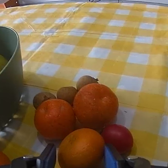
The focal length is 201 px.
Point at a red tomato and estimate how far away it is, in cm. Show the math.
Pixel: (119, 137)
Endpoints: (105, 127), (132, 147)
Span in the image = sqrt((132 - 105)^2 + (147 - 127)^2) = 34 px
True span ≈ 3.3 cm
Distance = focal length * true span / span in the image = 201 * 3.3 / 34 = 19.5 cm
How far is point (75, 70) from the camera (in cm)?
29.4
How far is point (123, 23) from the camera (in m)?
0.377
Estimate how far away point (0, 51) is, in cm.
28.0
